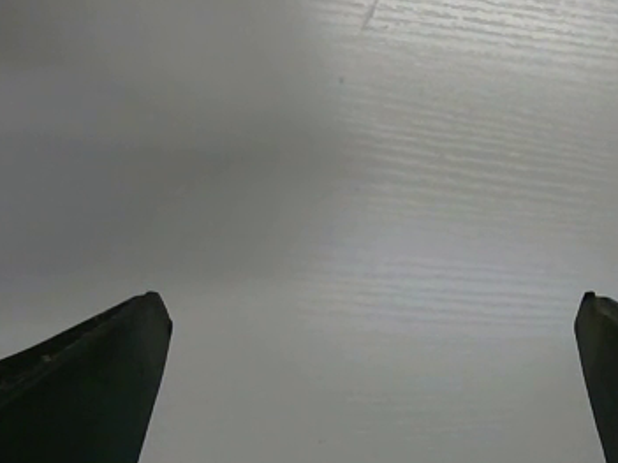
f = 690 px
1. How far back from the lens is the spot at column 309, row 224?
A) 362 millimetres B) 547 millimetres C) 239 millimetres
C)
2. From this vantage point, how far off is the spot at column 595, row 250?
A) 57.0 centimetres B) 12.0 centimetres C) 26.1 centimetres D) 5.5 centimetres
C)
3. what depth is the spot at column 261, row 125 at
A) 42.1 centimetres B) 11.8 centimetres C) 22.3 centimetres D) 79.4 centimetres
C)
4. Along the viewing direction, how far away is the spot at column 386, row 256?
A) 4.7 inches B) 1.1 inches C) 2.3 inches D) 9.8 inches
D)
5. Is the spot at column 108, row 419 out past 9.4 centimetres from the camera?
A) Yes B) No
A)
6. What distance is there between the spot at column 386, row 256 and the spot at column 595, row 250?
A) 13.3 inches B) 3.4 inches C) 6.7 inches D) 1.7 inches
B)
